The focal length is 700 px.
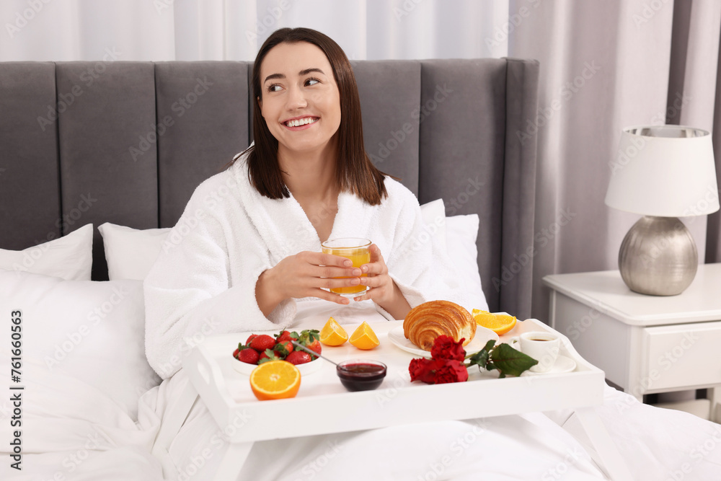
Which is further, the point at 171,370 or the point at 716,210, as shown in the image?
the point at 716,210

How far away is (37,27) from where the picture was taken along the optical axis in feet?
7.00

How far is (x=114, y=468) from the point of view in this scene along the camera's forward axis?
1.31 m

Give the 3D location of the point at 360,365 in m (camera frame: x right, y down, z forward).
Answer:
(0.00, 0.21, 1.20)

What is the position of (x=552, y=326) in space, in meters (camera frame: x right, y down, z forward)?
(0.71, 0.32, 2.58)

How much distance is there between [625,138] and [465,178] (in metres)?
0.52

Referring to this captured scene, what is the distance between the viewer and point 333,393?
120 centimetres

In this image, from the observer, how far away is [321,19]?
2.37 metres

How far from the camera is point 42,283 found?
172 cm

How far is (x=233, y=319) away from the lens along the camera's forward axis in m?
1.55

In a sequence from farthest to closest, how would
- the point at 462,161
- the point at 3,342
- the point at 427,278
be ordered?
the point at 462,161 > the point at 427,278 > the point at 3,342

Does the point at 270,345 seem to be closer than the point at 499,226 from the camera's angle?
Yes

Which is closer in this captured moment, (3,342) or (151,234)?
(3,342)

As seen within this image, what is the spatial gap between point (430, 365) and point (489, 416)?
0.45 feet

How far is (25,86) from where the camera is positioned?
1957 mm

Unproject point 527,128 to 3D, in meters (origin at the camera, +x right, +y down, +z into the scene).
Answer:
(0.55, -0.37, 2.30)

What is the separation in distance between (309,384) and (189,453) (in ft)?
0.98

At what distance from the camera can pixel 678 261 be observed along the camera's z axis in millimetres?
2232

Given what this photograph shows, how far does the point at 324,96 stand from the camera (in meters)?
1.75

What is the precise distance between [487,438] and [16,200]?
1.50m

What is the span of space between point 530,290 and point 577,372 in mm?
1174

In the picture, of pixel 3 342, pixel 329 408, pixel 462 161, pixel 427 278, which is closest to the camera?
pixel 329 408

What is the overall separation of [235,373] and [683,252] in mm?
1588
